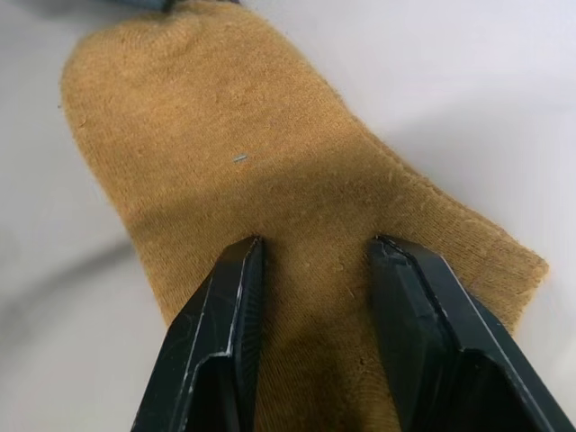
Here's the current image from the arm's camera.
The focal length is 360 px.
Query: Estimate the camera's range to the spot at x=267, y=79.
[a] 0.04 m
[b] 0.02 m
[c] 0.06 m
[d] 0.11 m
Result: [d]
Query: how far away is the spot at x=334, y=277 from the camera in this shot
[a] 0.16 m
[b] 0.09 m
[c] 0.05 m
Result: [b]
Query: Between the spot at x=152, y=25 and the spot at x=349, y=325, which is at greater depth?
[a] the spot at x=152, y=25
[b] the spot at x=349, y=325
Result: [a]
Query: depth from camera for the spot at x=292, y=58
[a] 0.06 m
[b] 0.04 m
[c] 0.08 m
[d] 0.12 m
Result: [d]
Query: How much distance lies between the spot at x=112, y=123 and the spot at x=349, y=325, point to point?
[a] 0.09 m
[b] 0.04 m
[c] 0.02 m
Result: [a]
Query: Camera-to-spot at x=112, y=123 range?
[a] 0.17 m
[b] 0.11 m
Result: [b]
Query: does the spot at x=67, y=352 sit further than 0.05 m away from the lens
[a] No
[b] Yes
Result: [b]
